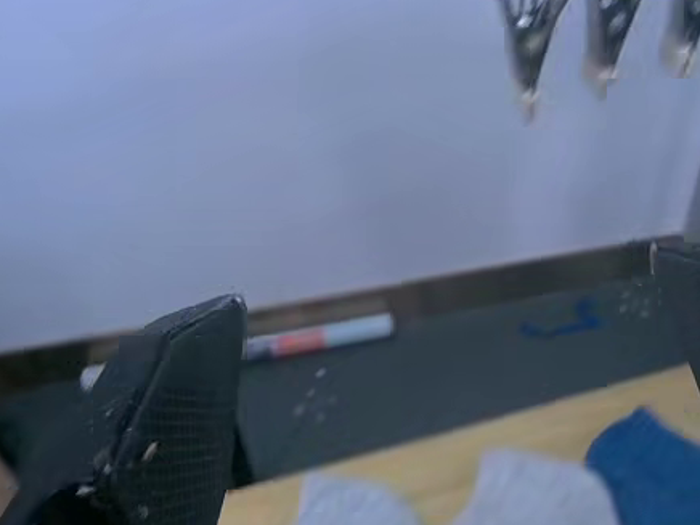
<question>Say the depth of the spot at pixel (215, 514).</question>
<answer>That's 8.8 cm.</answer>
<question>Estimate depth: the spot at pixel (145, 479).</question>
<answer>I'd estimate 6.9 cm.</answer>
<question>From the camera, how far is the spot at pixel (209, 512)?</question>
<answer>8.5 cm from the camera.</answer>
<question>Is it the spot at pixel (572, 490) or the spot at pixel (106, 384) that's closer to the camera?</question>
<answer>Pretty sure it's the spot at pixel (106, 384).</answer>
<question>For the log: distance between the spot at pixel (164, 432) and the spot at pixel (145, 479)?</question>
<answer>Approximately 0.7 cm.</answer>
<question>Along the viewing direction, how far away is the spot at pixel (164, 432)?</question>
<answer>Depth: 7.5 cm.</answer>
